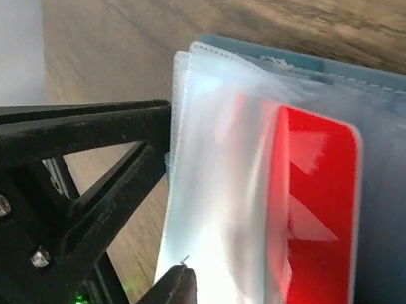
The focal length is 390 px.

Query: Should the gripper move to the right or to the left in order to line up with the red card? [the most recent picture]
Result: right
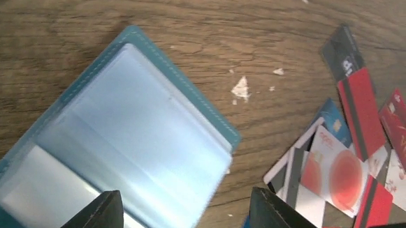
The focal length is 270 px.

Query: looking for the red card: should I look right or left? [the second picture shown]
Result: right
